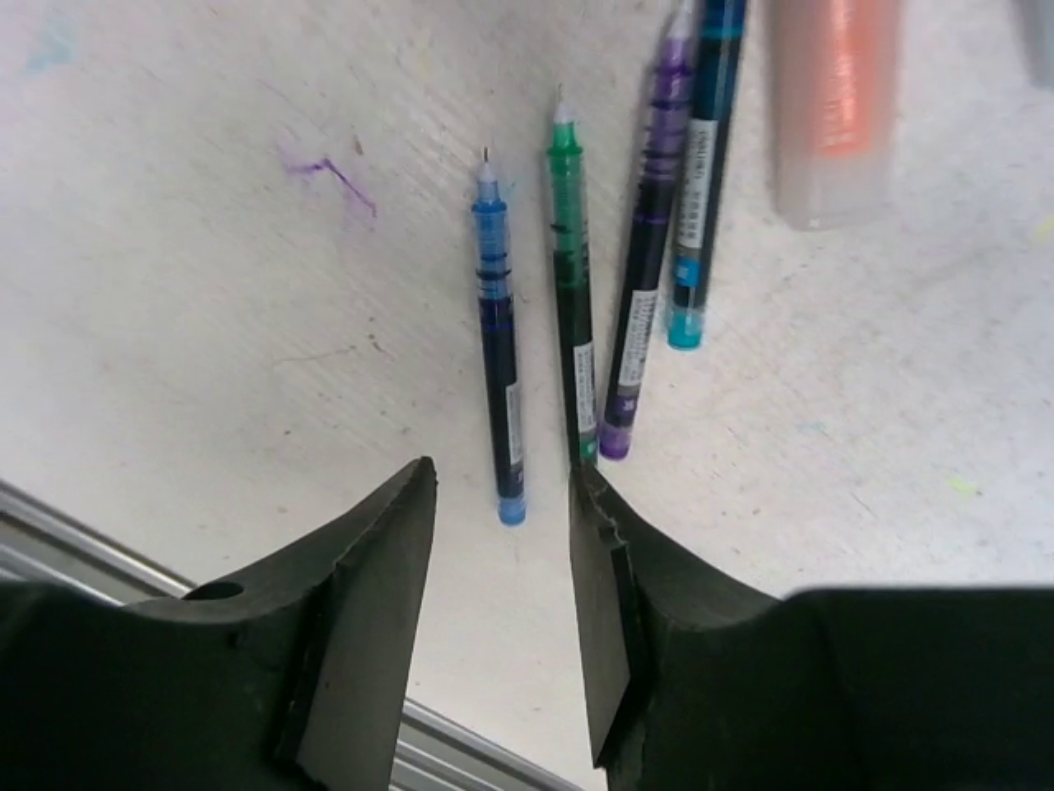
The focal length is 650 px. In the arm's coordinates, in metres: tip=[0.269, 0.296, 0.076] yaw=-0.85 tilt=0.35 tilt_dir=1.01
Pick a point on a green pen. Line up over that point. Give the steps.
Green pen: pixel (568, 226)
Spot straight below the gripper: (524, 374)
Offset right in the image ≈ 0.011 m
Offset up in the image ≈ 0.046 m
Image right, in the arm's axes = (cos(yaw), sin(yaw)) = (cos(-0.85), sin(-0.85)) = (0.660, -0.751)
Image up, in the arm's axes = (-sin(yaw), cos(yaw)) = (0.751, 0.660)
Move = offset right × image right + offset up × image up = 0.011 × (0.660, -0.751) + 0.046 × (0.751, 0.660) = (0.042, 0.022) m
Goal = tip + move = (0.269, 0.296) + (0.042, 0.022) = (0.311, 0.318) m
Length of the move = √(0.042² + 0.022²) = 0.047 m
Lined up before moving (within 0.02 m)? 0.047 ≥ 0.02, so no
